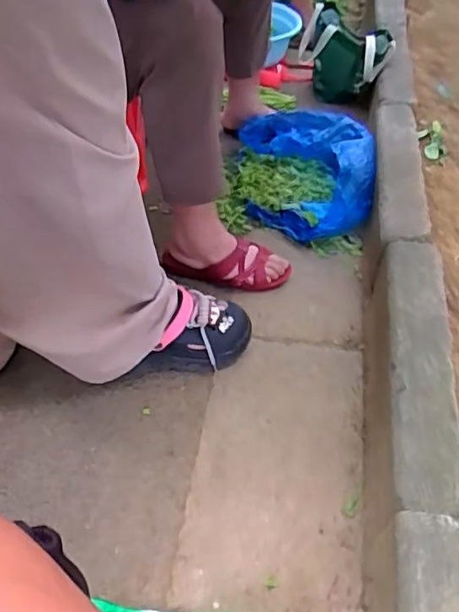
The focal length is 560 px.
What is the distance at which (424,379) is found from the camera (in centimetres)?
78.4

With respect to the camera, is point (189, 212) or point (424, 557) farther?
point (189, 212)

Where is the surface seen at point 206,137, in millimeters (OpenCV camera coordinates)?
(-38, -273, 929)

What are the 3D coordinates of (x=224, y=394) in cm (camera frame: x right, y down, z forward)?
(-0.9, 14.7, 91.7)

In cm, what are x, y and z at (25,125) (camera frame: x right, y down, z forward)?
(-20.6, -18.2, 57.2)

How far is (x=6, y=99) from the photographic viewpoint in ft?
1.842

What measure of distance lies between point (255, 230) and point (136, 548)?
68.6 cm

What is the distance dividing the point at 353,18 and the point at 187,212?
4.722ft

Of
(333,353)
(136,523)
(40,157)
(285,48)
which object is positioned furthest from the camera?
(285,48)

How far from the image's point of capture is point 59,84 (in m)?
0.554

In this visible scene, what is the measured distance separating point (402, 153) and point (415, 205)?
21.2cm

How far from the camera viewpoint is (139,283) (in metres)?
0.787

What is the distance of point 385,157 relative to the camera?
3.999 ft

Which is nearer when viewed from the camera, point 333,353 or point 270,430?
point 270,430

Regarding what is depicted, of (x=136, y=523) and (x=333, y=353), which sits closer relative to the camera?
(x=136, y=523)

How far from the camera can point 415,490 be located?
26.81 inches

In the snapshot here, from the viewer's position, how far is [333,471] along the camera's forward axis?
820 millimetres

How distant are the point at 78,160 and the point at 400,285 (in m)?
0.553

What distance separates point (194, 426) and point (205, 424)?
18 mm

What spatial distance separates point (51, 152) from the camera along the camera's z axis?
1.941 feet

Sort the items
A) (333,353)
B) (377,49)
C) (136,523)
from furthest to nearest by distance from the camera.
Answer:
(377,49)
(333,353)
(136,523)

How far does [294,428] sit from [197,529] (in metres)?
0.230

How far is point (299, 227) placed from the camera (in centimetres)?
118.5
